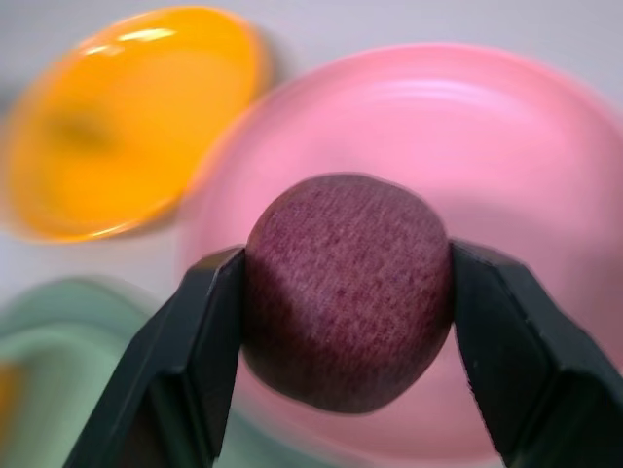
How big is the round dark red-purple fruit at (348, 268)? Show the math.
Actual size ≈ 5.8 cm
Edge pixels: (348, 174), (348, 413)
Size in the image = 413 - 174 = 239 px
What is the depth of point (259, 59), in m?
0.26
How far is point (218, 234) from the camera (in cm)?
19.4
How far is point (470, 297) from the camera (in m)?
0.08
